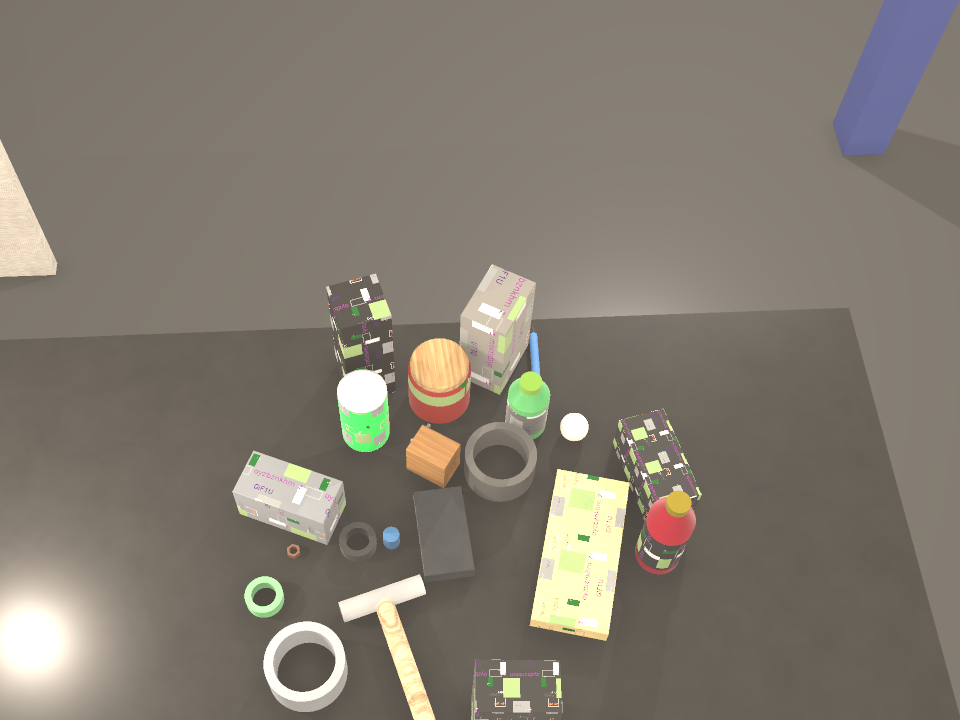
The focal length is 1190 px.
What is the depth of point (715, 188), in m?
3.11
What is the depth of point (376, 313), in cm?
153.2
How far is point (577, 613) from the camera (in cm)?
151.5
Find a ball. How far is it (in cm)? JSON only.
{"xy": [574, 427], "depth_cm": 164.2}
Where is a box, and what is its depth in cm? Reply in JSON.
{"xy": [443, 534], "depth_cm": 156.7}
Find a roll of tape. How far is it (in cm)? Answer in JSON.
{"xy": [292, 640], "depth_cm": 148.6}
